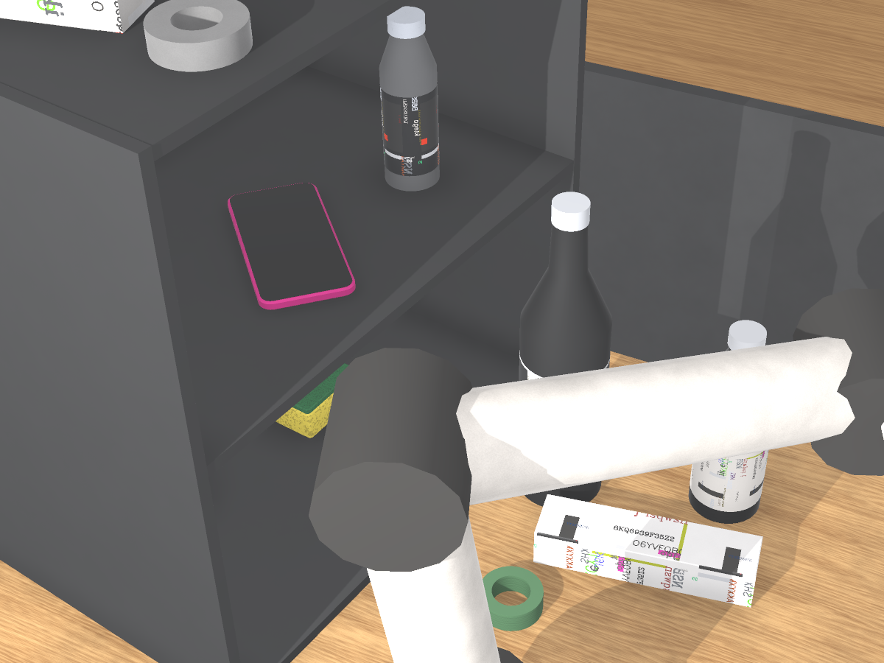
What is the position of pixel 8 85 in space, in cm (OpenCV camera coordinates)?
(-25.8, -14.7, 85.8)

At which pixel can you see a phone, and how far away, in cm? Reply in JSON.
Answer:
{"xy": [289, 246], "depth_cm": 113.6}

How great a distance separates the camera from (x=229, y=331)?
1.07m

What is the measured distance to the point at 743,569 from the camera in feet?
3.83

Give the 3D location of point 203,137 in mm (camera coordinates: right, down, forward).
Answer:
(-213, -173, 1284)

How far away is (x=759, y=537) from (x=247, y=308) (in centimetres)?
46.4

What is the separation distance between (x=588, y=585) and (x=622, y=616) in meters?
0.04

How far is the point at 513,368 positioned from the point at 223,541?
341mm

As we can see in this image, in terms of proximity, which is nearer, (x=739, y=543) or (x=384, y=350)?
(x=384, y=350)

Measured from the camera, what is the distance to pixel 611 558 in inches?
47.05

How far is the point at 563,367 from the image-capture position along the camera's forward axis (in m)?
1.17

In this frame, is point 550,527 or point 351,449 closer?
point 351,449

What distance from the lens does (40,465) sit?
3.575 ft

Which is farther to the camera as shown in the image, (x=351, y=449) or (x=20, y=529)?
(x=20, y=529)

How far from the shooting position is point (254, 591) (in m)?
1.20

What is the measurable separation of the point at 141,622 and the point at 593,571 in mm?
374

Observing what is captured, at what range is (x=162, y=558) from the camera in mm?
1047

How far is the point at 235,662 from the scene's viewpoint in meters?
1.08
